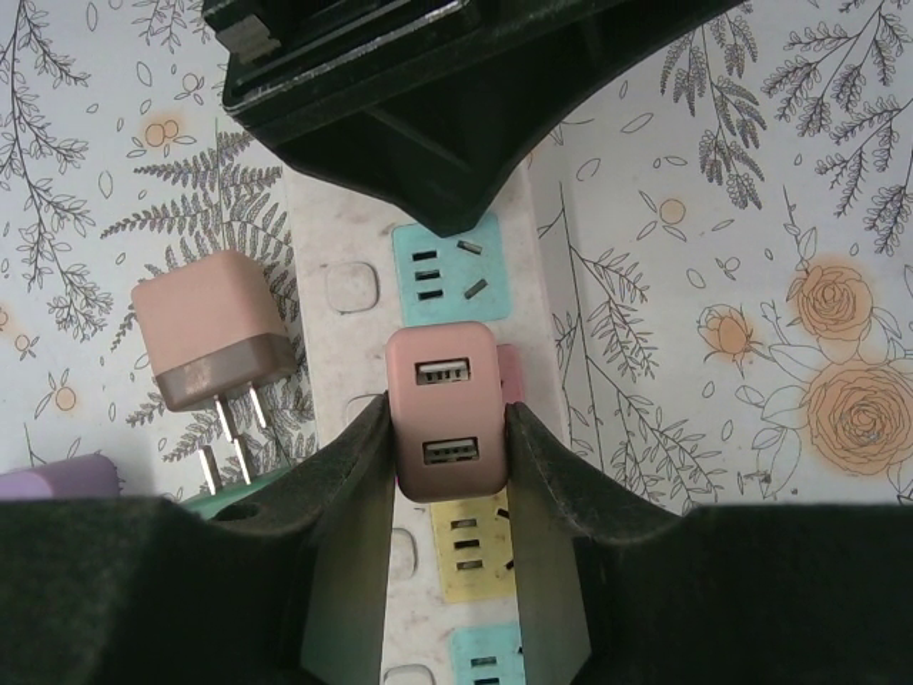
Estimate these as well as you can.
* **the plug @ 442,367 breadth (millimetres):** 25
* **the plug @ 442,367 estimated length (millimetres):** 39
